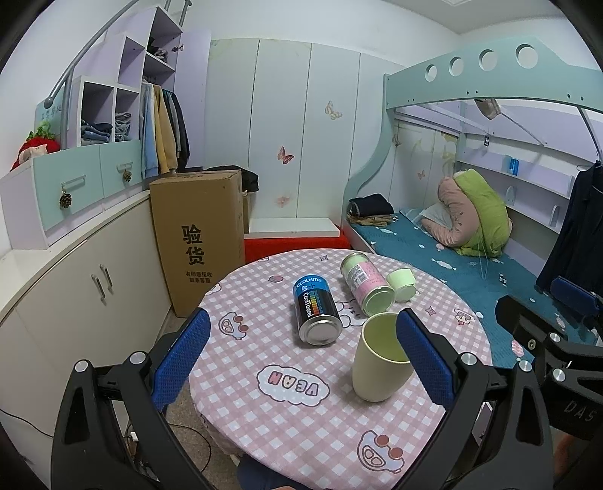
The surface at (398, 76) to the pale green cup near (378, 358), how far? [cm] Number only. -> 184.6
The bed near (471, 271) to the cardboard box near (199, 237), how far? [cm] Number only. -> 154.6
The pink can near (365, 288) to the pink checked cloth near (282, 407), how far? [cm] Number only. -> 24.1
The small green cup near (403, 282) to the surface at (381, 322), how far? [cm] Number only. -> 19.5
The surface at (256, 303) to the surface at (302, 88), how far? [cm] Number only. -> 166.0
The surface at (113, 172) to the surface at (149, 257), how far? [cm] Number only. -> 47.1
